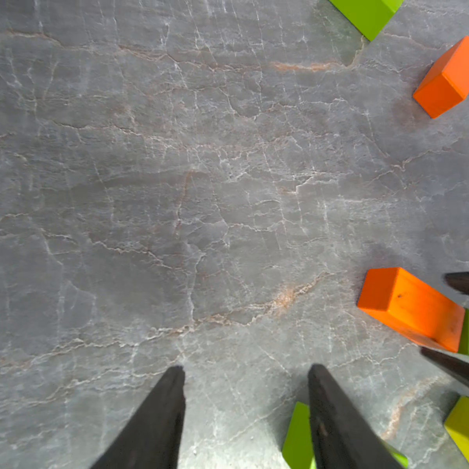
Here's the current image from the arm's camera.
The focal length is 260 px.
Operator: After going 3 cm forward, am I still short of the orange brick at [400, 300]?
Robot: yep
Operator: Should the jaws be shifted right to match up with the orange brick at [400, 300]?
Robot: yep
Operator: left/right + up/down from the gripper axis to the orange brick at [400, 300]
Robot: right by 10.1 cm; down by 2.4 cm
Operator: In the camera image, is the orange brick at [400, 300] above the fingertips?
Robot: yep
